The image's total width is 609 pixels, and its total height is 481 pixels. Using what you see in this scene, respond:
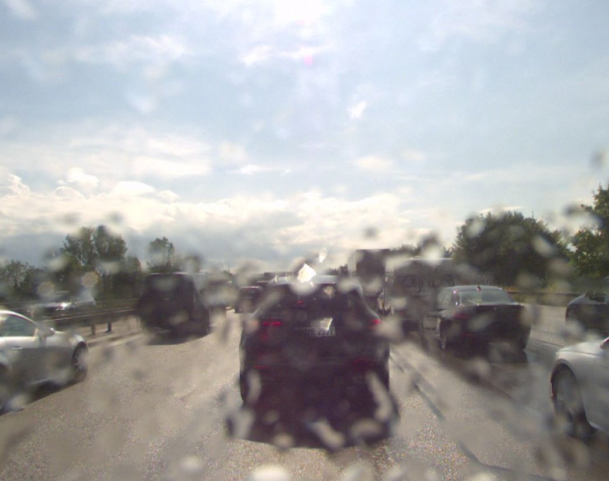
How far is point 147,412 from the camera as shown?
6.78 m

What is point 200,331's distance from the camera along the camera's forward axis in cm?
1700

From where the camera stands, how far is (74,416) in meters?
6.80

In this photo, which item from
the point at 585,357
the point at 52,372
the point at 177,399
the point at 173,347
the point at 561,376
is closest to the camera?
the point at 585,357

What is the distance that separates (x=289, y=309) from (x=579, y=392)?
3210 mm

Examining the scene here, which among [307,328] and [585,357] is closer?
[585,357]

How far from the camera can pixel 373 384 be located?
638 cm

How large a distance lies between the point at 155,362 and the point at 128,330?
26.0 ft

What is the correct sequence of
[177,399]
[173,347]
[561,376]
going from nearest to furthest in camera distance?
1. [561,376]
2. [177,399]
3. [173,347]

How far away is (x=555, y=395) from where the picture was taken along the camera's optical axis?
5721 millimetres

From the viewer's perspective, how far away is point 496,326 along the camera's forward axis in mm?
11226

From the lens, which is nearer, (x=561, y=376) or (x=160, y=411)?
(x=561, y=376)

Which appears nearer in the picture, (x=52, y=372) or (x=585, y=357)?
(x=585, y=357)

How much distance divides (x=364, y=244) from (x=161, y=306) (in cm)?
2711

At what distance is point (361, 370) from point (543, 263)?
47.4 meters

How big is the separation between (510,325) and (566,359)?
6.09 meters

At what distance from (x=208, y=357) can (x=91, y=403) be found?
4560 millimetres

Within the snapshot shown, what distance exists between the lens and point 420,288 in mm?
19430

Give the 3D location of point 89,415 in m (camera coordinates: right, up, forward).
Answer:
(-2.53, -2.05, 6.56)

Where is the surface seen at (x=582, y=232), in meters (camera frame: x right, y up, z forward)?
(19.84, 0.49, 39.98)

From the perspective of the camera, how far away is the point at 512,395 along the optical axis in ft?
23.3

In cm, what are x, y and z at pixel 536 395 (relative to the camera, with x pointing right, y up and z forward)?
(310, -207, 734)

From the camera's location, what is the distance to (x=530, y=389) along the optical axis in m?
7.51
